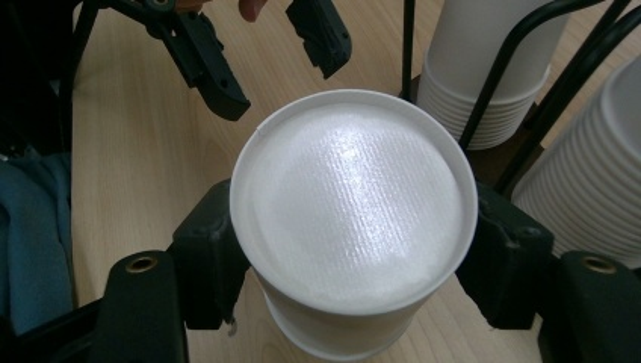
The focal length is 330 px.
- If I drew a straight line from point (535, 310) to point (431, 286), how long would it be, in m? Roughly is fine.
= 0.03
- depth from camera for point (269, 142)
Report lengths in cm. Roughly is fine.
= 8
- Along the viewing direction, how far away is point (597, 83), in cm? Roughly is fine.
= 27
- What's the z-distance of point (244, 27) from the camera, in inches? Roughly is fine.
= 14
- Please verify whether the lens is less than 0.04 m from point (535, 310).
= nope
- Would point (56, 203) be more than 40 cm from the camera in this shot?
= nope
